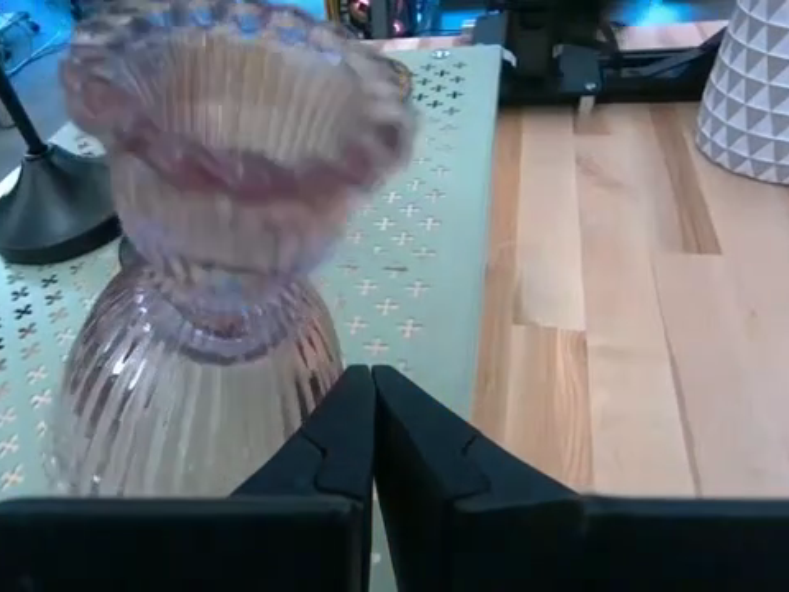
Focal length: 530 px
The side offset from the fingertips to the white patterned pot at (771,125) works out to 306 mm to the right.
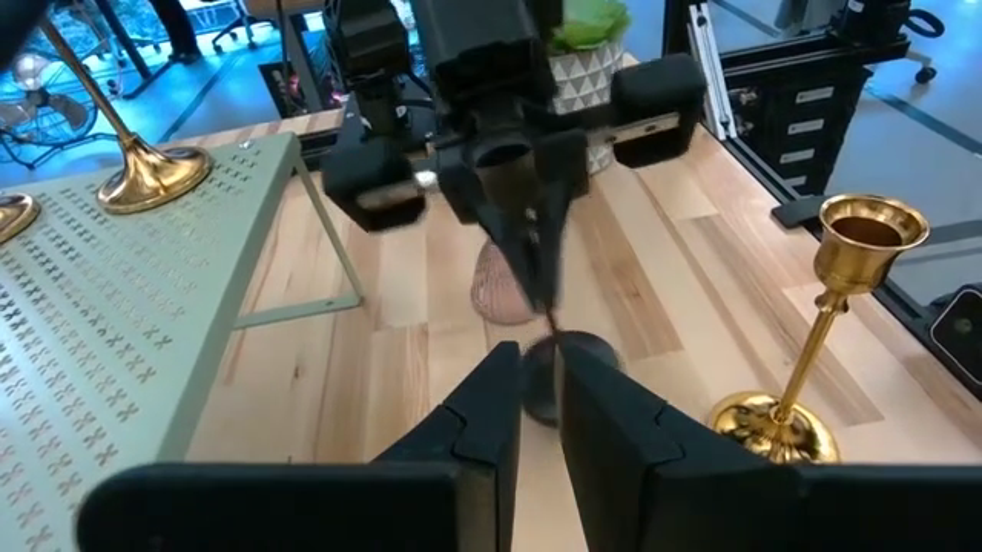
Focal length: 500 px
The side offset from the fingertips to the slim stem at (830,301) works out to 126 mm to the right.
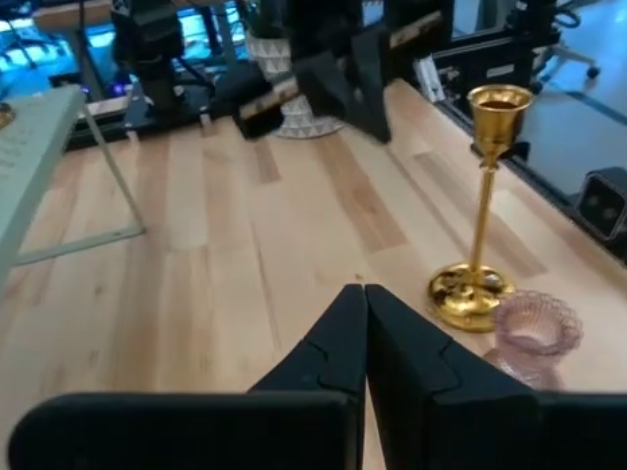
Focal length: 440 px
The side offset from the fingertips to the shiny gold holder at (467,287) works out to 95 mm to the right.
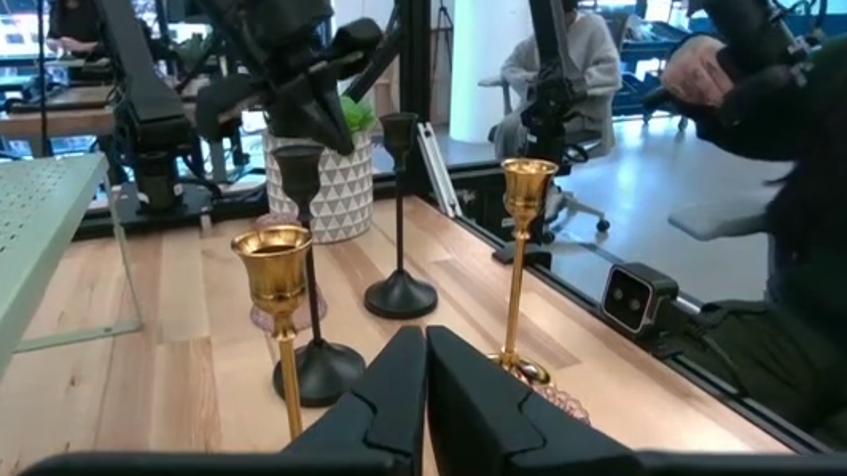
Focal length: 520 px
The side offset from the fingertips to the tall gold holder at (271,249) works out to 54 mm to the left.
